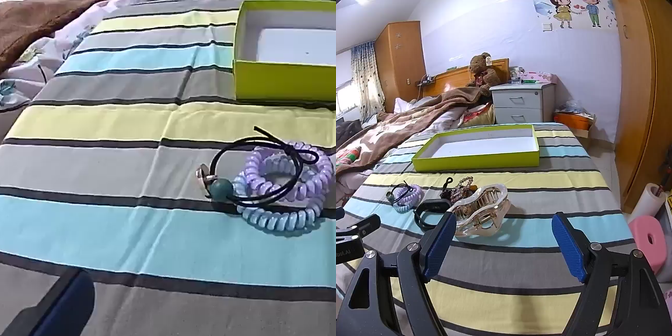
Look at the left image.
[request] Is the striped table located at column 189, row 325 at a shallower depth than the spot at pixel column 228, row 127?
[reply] Yep.
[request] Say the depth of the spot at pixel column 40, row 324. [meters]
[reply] Approximately 0.085 meters.
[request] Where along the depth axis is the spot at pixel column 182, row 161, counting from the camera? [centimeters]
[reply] Approximately 23.5 centimeters.
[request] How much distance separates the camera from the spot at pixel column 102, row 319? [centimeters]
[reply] Approximately 16.5 centimeters.
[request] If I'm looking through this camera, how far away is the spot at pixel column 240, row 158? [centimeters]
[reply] Approximately 22.8 centimeters.
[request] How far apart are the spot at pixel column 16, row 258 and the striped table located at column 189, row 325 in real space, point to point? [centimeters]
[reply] Approximately 11.4 centimeters.
